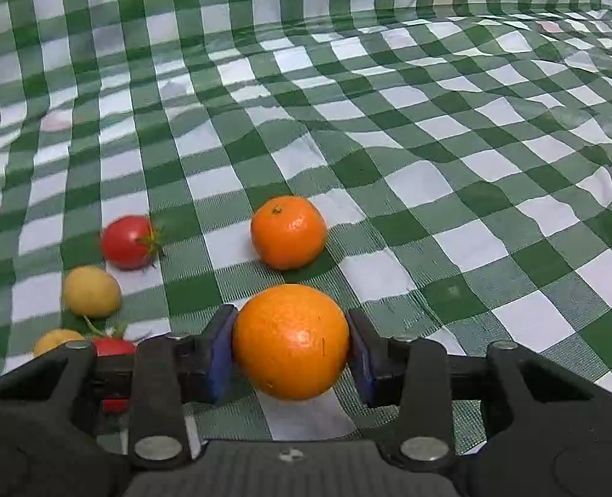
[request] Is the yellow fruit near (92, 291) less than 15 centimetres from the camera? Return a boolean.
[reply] false
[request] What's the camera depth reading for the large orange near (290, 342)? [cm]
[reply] approx. 12.0 centimetres
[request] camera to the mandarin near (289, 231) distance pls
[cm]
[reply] approx. 22.3 centimetres
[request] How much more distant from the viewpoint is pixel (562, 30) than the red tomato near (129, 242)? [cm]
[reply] approx. 25.3 centimetres
